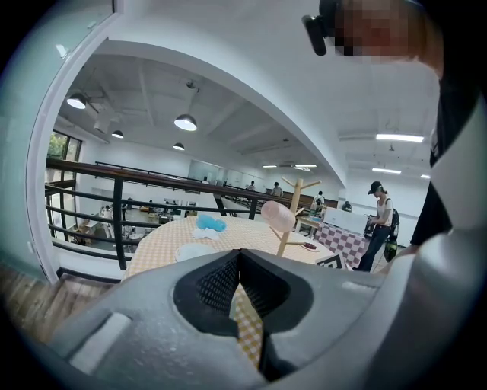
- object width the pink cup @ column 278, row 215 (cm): 6.1
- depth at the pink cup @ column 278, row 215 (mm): 285
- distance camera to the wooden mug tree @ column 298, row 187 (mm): 351
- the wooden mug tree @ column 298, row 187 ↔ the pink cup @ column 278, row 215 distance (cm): 13.7
